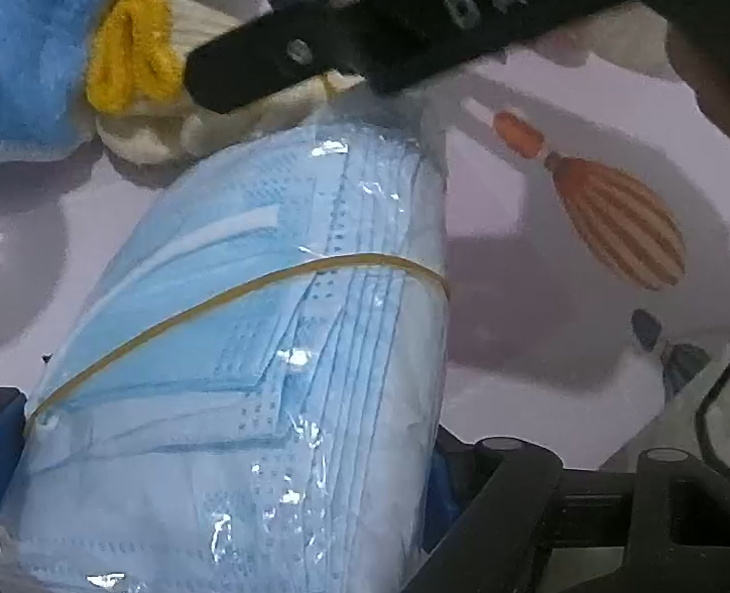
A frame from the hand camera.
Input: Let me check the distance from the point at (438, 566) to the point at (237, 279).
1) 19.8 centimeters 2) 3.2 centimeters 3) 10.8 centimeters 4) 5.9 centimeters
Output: 4) 5.9 centimeters
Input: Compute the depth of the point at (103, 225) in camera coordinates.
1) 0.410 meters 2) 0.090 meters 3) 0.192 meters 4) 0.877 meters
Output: 3) 0.192 meters
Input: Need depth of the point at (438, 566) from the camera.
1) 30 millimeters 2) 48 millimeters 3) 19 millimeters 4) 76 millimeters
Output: 4) 76 millimeters
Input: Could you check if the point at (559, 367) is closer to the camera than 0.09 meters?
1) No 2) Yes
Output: 1) No
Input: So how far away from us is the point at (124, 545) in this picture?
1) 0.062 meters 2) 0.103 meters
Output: 2) 0.103 meters
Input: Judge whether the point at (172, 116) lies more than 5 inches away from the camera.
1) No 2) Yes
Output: 2) Yes
